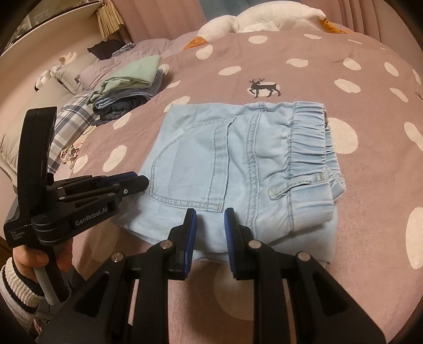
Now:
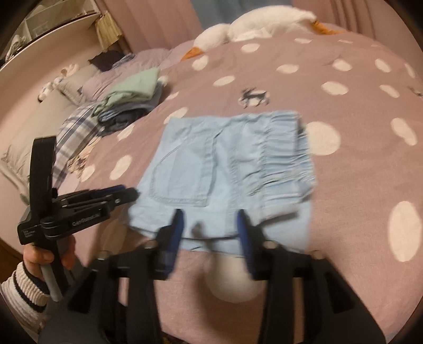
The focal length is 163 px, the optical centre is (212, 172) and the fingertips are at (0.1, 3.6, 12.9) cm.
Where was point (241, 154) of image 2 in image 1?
[261, 148]
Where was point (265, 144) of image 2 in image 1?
[291, 138]
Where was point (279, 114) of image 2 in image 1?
[303, 105]
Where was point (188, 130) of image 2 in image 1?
[192, 117]
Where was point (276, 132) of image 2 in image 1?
[302, 126]
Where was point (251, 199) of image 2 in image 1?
[275, 204]
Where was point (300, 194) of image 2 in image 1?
[333, 200]
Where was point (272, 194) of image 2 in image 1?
[302, 201]
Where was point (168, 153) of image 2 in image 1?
[169, 144]
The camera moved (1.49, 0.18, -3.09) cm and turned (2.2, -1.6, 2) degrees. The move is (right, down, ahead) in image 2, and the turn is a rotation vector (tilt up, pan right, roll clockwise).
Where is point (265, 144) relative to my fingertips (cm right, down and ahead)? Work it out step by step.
Match in image 1: (291, 138)
Lens distortion: too large to triangulate
Estimated depth ≈ 14.7 cm
Right of the camera ≈ 5.1 cm
Down from the camera ≈ -2.7 cm
Offset = (right, down, depth) − fingertips = (5.1, -2.7, 14.7) − (0.1, 3.6, 12.9) = (5.0, -6.3, 1.8) cm
Between the fingers? no
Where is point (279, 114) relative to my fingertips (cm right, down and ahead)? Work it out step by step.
Match in image 1: (303, 105)
Lens distortion: too large to triangulate
Estimated depth ≈ 15.6 cm
Right of the camera ≈ 7.2 cm
Down from the camera ≈ -6.2 cm
Offset = (right, down, depth) − fingertips = (7.2, -6.2, 15.6) − (0.1, 3.6, 12.9) = (7.1, -9.8, 2.7) cm
Between the fingers? no
